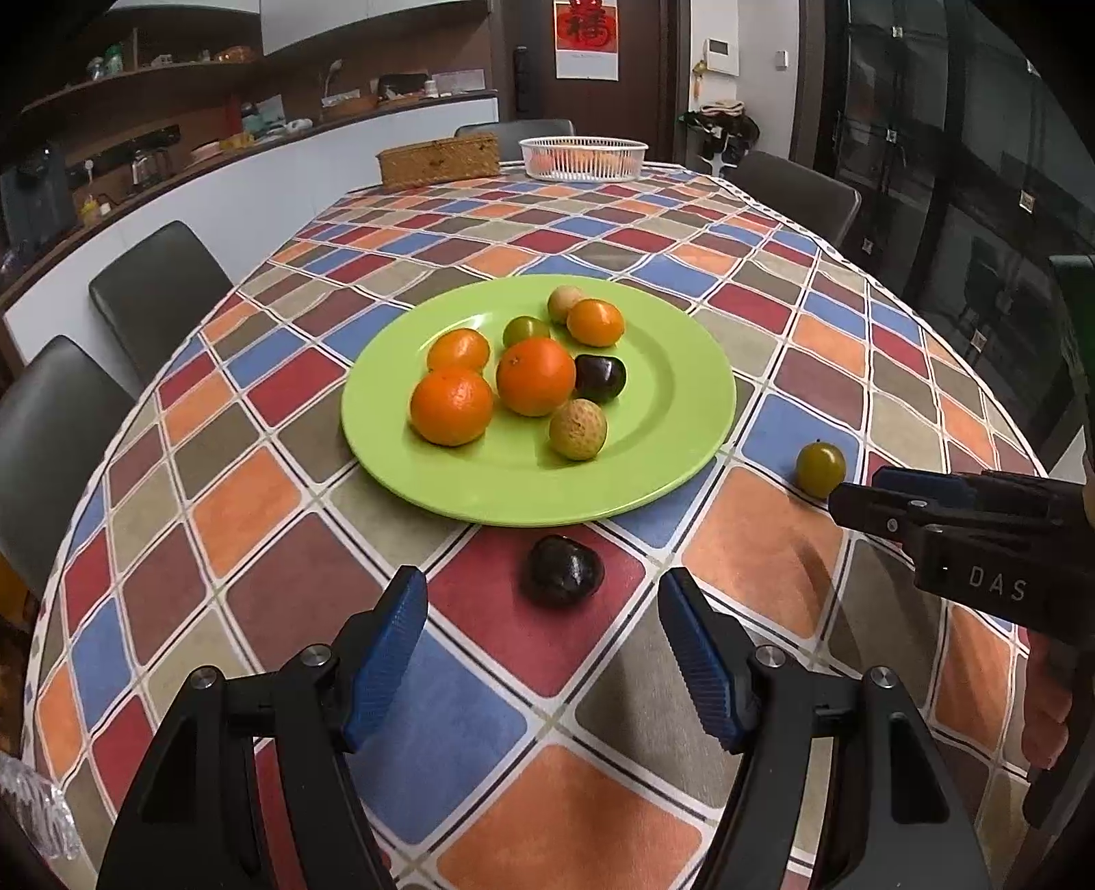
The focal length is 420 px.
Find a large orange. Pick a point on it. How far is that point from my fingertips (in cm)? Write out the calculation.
Where the fingertips would meet: pixel (542, 575), depth: about 13.1 cm
Large orange: pixel (534, 375), depth: about 19.6 cm
Ahead = object depth - fingertip depth = 19.6 - 13.1 = 6.5 cm
Right of the fingertips: about -0.4 cm
Down from the fingertips: about -7.7 cm
Total distance = sqrt(ahead^2 + right^2 + down^2) = sqrt(6.5^2 + (-0.4)^2 + (-7.7)^2) = 10.1 cm
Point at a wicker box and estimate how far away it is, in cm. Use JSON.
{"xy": [454, 159], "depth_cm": 68.7}
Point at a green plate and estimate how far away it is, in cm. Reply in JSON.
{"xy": [671, 418], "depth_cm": 20.4}
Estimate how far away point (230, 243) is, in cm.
90.6
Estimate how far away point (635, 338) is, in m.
0.26
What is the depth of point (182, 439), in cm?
23.3
